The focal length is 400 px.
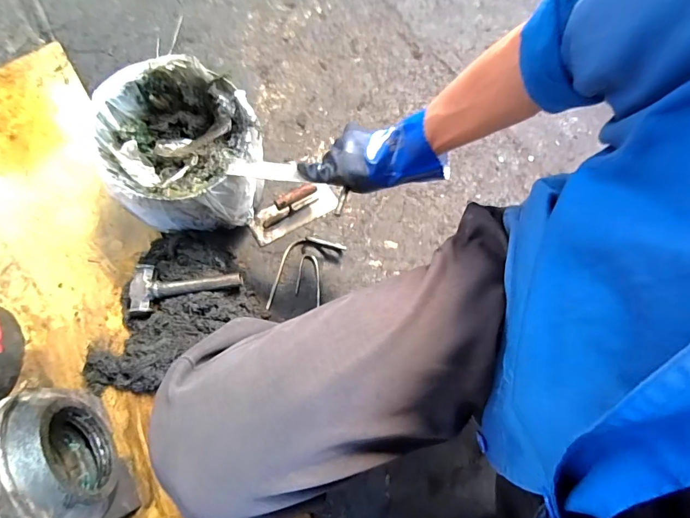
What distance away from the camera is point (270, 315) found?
80.1 cm

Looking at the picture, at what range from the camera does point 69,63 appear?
105.0 cm

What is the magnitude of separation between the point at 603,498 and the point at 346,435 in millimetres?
160

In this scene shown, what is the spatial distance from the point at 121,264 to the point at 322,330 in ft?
2.301

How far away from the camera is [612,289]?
9.45 inches

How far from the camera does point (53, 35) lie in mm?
1096

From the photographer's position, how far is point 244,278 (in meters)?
0.813

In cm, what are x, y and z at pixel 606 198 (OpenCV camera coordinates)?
(17.5, -4.0, 26.5)

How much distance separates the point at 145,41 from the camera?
109.8cm

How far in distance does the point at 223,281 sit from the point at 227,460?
1.814 feet

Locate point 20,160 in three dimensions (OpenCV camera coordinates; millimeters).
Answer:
(-779, -236, 951)

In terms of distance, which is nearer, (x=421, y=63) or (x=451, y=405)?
(x=451, y=405)

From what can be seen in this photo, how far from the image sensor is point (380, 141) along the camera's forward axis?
576mm

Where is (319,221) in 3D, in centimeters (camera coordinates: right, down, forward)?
(-5.6, -8.3, 88.0)

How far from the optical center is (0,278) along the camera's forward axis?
33.22 inches

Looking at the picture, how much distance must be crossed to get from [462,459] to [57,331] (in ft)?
2.710

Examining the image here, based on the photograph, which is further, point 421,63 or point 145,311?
point 421,63

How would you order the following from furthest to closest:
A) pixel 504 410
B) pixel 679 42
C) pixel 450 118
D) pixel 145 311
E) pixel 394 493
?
pixel 145 311 → pixel 394 493 → pixel 450 118 → pixel 504 410 → pixel 679 42

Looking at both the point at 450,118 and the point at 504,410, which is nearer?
the point at 504,410

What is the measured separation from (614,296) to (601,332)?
2.7cm

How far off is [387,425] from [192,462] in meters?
0.149

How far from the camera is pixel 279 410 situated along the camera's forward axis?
270 mm

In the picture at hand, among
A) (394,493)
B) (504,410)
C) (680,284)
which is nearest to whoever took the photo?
(680,284)
